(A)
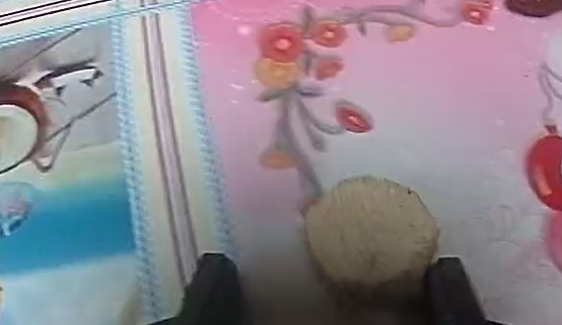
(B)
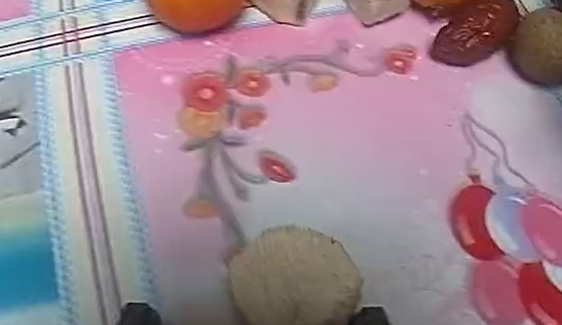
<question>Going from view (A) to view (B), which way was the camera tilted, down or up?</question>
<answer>Up</answer>
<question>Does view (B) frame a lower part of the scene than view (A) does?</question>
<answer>No</answer>
